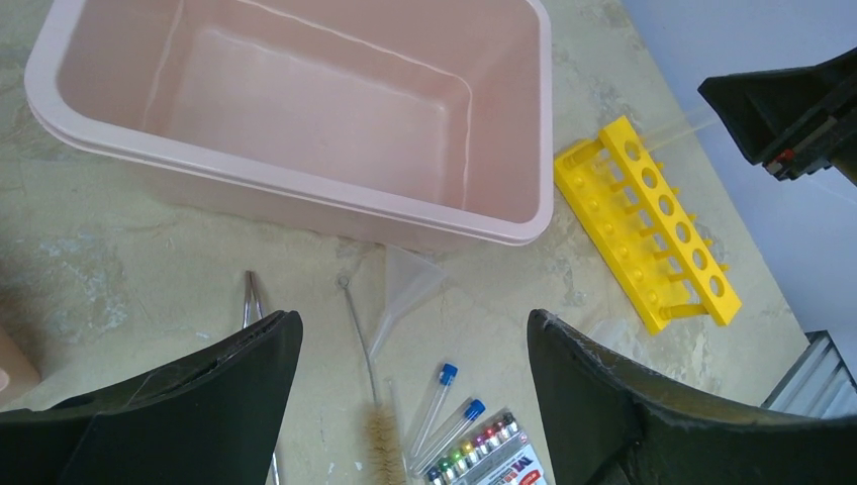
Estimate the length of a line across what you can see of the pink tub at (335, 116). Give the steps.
Real size ≈ 28.7 cm
Edge pixels: (43, 125), (551, 125)
Size in the image = 551 − 43 = 508 px
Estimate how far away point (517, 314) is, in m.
0.435
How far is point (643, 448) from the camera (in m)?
0.068
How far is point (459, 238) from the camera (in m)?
0.308
